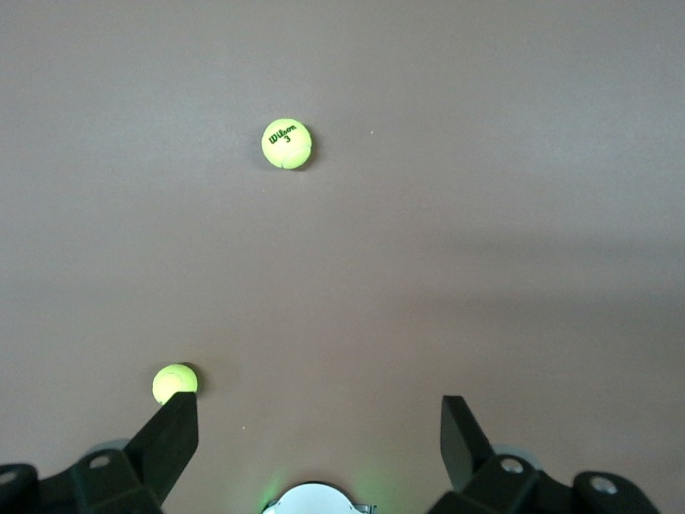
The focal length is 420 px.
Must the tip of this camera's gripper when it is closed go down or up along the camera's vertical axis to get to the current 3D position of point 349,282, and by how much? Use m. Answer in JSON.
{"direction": "up", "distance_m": 0.030}

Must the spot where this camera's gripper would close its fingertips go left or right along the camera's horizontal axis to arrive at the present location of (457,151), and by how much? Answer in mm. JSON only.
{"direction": "right", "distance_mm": 175}

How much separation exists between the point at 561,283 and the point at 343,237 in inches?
13.68

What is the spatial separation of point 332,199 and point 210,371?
0.350 m

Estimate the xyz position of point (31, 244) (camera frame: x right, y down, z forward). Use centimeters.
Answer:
(-50.3, -2.7, 65.7)

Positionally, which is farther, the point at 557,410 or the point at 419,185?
the point at 557,410

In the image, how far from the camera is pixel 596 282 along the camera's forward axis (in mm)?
641

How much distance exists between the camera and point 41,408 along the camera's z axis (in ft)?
2.344

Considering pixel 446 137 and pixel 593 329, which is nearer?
pixel 446 137

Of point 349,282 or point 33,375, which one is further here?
point 33,375

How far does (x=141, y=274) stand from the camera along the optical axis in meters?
0.661

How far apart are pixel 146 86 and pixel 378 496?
76.8cm

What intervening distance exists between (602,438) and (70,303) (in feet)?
2.992

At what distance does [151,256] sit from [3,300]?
266mm

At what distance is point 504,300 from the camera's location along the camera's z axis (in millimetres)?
651

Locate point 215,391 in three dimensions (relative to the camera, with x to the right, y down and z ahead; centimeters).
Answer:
(-22.0, 21.9, 69.7)

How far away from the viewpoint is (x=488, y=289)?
2.127 feet

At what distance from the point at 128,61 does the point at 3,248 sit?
14.28 inches

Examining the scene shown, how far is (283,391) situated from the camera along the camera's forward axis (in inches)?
27.28

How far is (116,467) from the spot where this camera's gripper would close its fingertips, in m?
0.076

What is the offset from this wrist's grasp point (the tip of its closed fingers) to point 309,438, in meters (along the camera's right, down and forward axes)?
(-0.051, 0.241, 0.544)

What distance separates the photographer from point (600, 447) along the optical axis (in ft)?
2.277

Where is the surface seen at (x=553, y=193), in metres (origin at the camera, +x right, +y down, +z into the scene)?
(0.311, -0.102, 0.618)

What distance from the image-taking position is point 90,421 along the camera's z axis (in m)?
0.716

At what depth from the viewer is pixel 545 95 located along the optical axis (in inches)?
23.31
